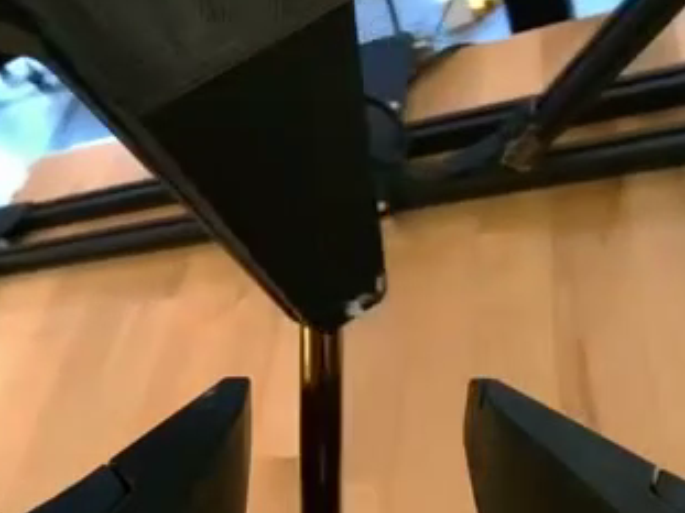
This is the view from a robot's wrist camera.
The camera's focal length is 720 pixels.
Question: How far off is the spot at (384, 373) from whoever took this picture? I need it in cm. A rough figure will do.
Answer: 44 centimetres

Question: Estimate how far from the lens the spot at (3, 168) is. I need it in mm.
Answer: 2707 millimetres

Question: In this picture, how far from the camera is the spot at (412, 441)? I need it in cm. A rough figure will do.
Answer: 41 centimetres

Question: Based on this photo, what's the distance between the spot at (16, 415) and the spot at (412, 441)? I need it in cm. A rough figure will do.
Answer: 32 centimetres

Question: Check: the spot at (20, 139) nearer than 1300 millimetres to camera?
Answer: No

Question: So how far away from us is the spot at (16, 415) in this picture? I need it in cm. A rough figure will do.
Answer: 54 centimetres

